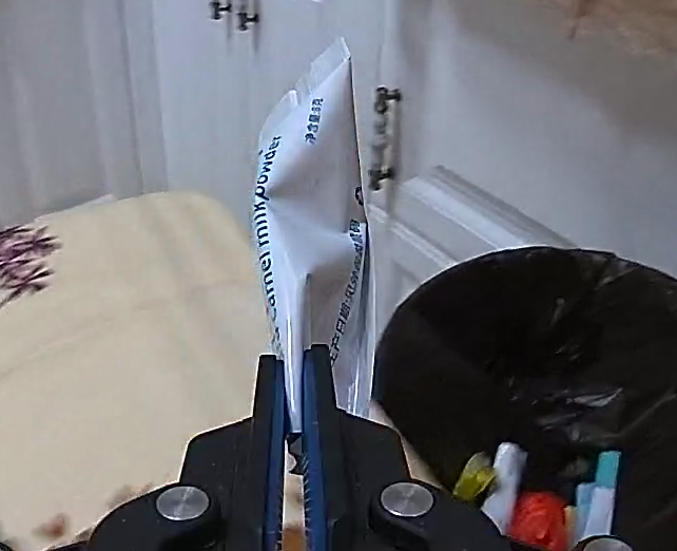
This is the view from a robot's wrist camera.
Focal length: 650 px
I need to know if the surface at (514, 112) is closer than 120 cm to the camera. -> Yes.
is the surface at (8, 5) more distant from the lens than the surface at (327, 198) -> Yes.
What's the z-distance of the surface at (650, 360) from the camera (centimeters)? No need to be exact. Number only. -> 45
What's the camera's distance to the surface at (138, 100) (centimeters)? No need to be exact. Number only. -> 113
does the camera sit more than 49 cm from the surface at (278, 50) -> Yes.
